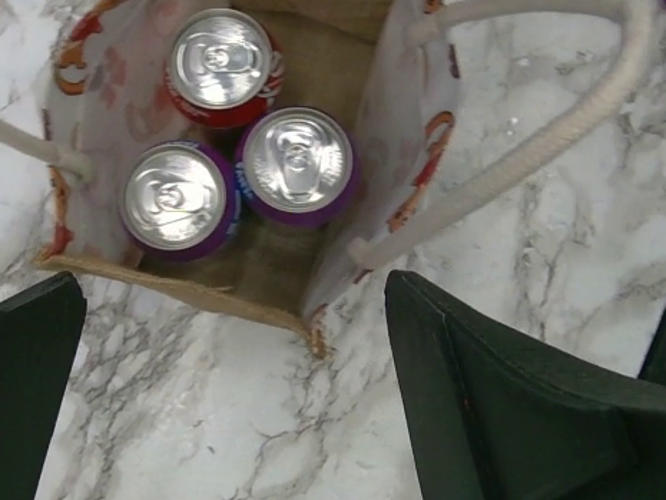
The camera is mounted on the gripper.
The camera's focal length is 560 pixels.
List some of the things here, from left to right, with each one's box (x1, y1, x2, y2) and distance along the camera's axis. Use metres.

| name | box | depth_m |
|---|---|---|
| purple soda can | [120, 140, 242, 262] | 0.284 |
| red soda can | [165, 9, 284, 129] | 0.289 |
| purple soda can | [236, 107, 358, 228] | 0.283 |

